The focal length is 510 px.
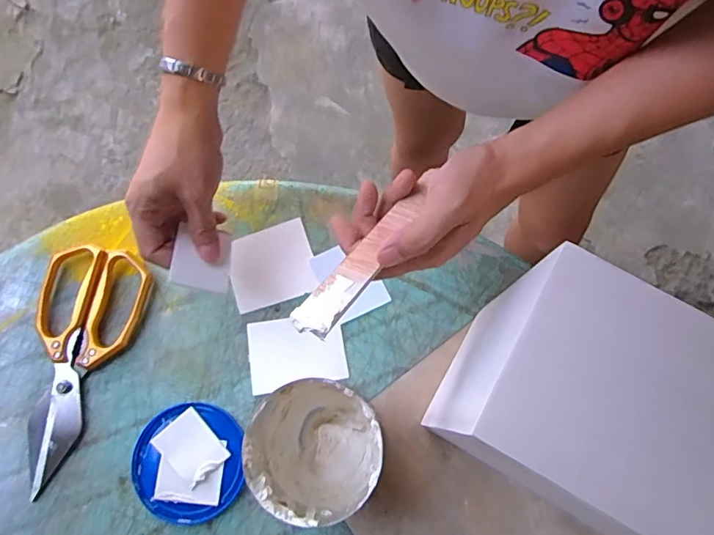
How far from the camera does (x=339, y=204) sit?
0.52m

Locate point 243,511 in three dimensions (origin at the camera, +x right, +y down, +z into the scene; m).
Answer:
(-0.100, 0.216, 0.449)

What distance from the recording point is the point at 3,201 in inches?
48.96

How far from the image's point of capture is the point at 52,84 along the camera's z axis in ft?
4.35

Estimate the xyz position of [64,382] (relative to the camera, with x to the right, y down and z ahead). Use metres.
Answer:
(-0.267, 0.105, 0.461)

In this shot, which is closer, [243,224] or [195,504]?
[195,504]

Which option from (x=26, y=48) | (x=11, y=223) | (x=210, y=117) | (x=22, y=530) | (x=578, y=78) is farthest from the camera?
(x=26, y=48)

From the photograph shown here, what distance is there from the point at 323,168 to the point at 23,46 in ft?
2.93

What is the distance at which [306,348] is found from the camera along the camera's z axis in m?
0.49

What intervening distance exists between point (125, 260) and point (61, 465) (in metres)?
0.19

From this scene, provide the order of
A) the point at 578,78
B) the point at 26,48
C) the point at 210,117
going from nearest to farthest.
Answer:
the point at 578,78 < the point at 210,117 < the point at 26,48

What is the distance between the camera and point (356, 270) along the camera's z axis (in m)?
0.32

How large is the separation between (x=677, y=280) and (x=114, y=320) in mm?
1237

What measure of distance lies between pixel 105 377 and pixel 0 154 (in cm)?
110.5

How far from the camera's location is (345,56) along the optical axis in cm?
136.3

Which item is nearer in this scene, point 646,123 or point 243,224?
point 646,123

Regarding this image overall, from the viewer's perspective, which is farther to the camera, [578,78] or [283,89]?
[283,89]

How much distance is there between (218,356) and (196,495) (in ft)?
0.40

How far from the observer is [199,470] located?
0.45 metres

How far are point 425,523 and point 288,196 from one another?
0.34 meters

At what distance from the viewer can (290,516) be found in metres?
0.35

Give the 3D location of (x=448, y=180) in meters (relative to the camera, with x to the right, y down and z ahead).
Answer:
(0.056, -0.053, 0.310)

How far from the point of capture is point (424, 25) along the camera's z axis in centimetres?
38.7
